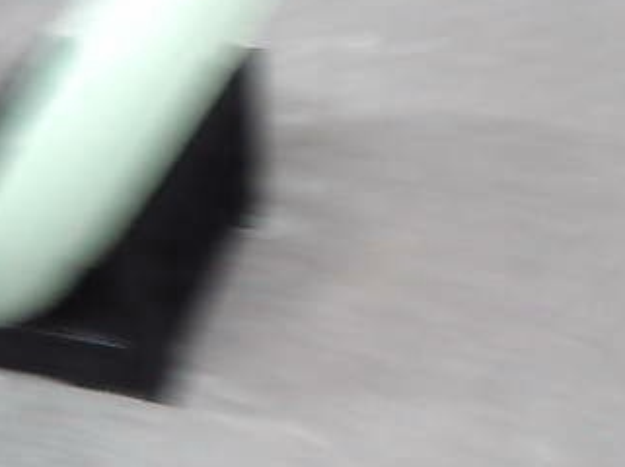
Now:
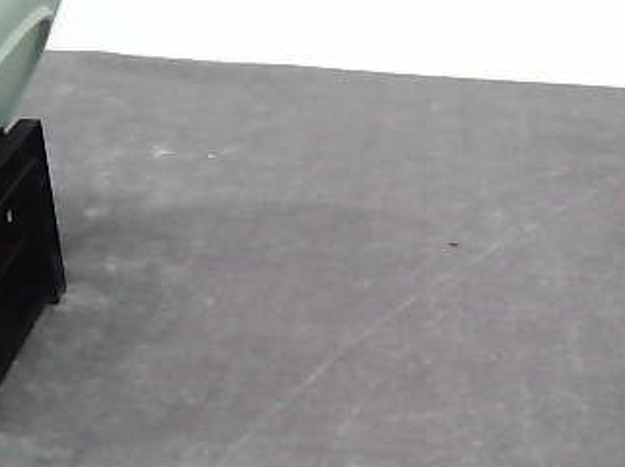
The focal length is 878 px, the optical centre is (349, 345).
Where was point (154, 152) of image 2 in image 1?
[358, 44]
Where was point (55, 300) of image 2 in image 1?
[257, 226]
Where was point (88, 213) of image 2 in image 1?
[291, 119]
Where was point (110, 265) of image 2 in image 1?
[311, 186]
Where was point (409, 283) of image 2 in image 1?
[613, 230]
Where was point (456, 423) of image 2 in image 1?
out of view
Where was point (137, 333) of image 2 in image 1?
[329, 270]
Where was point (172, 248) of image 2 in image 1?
[368, 169]
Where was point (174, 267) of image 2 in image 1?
[369, 193]
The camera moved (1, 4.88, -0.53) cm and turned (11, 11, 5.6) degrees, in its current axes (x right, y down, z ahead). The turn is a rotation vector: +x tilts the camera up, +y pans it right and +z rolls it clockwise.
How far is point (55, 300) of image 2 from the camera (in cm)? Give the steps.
Match in image 1: (257, 226)
Lens distortion: small
With the camera's turn undone = (257, 226) rotated by (-11, -11, -5.6) degrees = (78, 413)
Disparity in y = 413 − 300 = 113 px
Pixels from centre = 413 − 345 = 68 px
Depth = (focal length × move down − pixels from centre × move ahead) / disparity = (878 × 4.88 − 68 × (-0.53)) / 113 = (4284.64 − (-36.04)) / 113 = 4320.68 / 113 = 38.2 cm
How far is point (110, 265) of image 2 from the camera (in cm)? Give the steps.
Match in image 1: (311, 186)
Lens distortion: small
With the camera's turn undone = (311, 186) rotated by (-11, -11, -5.6) degrees = (133, 367)
Disparity in y = 367 − 265 = 102 px
Pixels from centre = 367 − 345 = 22 px
Depth = (focal length × move down − pixels from centre × move ahead) / disparity = (878 × 4.88 − 22 × (-0.53)) / 102 = (4284.64 − (-11.66)) / 102 = 4296.3 / 102 = 42.1 cm
